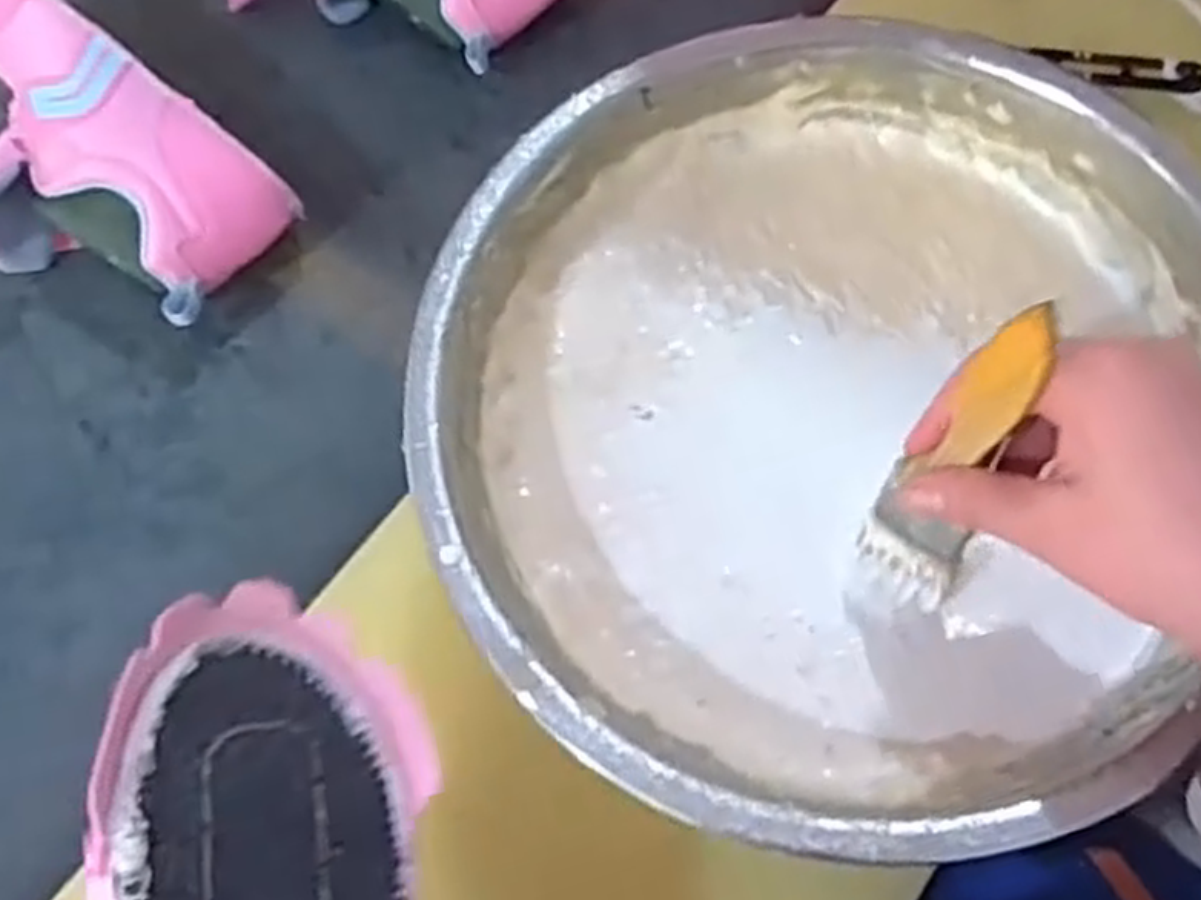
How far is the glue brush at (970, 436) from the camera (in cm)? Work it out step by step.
Opposite edges: (1030, 306), (887, 612)
Physical size parallel to the image plane ≈ 11.4 cm
Apparent size = sqrt((1030 - 887)^2 + (612 - 306)^2) = 338 px
Focal length ≈ 1160 px
Depth = focal length * physical size / apparent size = 1160 * 11.4 / 338 = 39.1 cm
